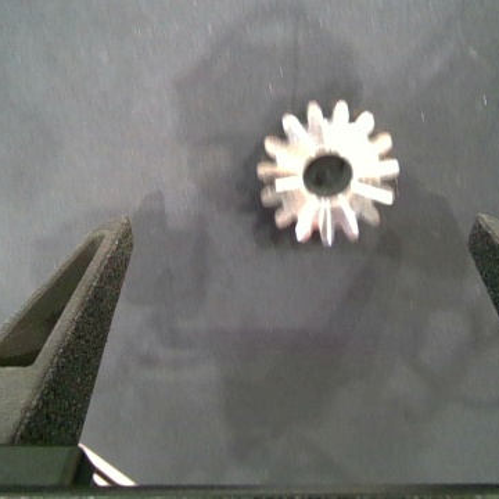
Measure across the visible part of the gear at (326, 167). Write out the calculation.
Actual span ~ 3.8 cm
Opposite edges: (312, 101), (340, 227)
Apparent span = sqrt((340 - 312)**2 + (227 - 101)**2) = 129 px
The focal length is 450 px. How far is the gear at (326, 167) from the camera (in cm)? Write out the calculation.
Depth = focal length * actual span / apparent span = 450 * 3.8 / 129 = 13.3 cm
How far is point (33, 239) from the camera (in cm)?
17.4
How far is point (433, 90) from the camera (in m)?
0.147
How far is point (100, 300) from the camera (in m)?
0.101
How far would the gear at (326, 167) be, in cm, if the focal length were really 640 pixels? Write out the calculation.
Depth = focal length * actual span / apparent span = 640 * 3.8 / 129 = 18.9 cm
